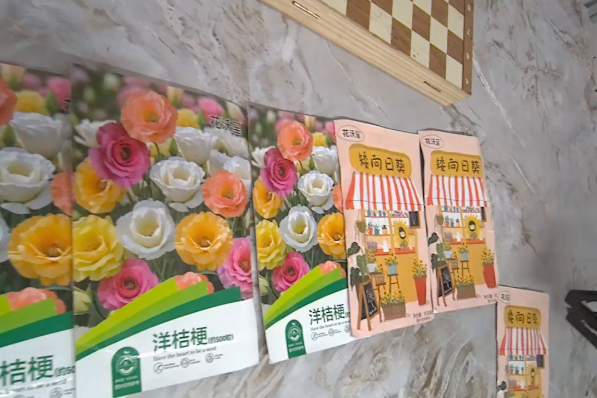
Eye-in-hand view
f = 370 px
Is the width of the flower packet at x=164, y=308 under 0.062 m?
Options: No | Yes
No
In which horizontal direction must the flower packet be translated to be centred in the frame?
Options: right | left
right
